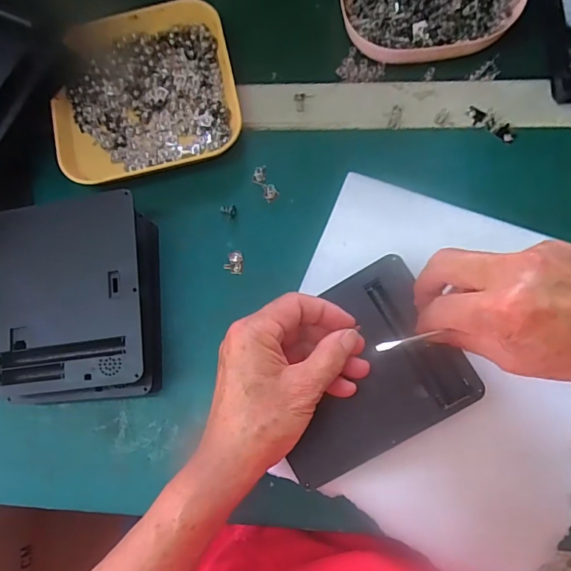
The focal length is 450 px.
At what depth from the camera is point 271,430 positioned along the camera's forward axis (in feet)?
0.746

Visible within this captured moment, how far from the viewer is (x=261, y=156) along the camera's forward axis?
14.63 inches

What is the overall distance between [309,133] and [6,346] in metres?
0.278

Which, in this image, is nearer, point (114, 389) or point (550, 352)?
point (550, 352)

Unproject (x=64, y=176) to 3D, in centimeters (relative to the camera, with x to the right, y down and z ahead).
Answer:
(-17.4, -8.2, 35.0)

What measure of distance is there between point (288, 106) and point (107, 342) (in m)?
0.233

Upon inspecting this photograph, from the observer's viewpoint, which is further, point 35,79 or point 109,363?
point 35,79

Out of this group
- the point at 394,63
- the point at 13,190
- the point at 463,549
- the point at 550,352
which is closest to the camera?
the point at 550,352

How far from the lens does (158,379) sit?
31.2 centimetres

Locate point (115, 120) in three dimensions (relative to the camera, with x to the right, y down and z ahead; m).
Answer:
(-0.141, -0.130, 0.377)

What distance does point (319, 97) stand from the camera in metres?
0.384

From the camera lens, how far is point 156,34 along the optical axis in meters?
0.399

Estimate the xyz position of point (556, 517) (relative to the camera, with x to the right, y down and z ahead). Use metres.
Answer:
(0.173, 0.151, 0.283)

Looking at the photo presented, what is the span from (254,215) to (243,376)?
0.157m

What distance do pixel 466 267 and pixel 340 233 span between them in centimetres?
10.7

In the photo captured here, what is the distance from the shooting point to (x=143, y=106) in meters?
0.381

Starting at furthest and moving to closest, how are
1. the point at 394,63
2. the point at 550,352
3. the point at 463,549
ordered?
1. the point at 394,63
2. the point at 463,549
3. the point at 550,352

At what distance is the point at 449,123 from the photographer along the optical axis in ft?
1.239

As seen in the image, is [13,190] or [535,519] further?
[13,190]

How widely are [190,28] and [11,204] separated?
20.6cm

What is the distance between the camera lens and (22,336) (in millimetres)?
294

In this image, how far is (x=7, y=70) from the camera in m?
0.331

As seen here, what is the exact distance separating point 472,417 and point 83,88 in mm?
395
